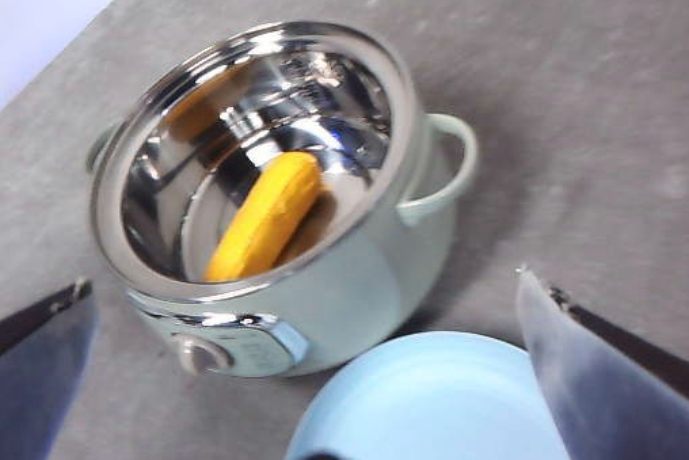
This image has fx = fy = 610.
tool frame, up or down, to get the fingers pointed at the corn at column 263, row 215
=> down
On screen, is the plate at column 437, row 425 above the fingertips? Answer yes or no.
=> no
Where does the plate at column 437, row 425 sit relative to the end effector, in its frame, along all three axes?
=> right: 3 in, down: 8 in and forward: 7 in
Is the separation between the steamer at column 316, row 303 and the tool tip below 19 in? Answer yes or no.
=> yes
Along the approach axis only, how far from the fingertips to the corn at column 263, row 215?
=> 11 in
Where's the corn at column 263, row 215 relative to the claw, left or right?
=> left
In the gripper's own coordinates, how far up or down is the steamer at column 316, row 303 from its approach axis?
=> down: 5 in
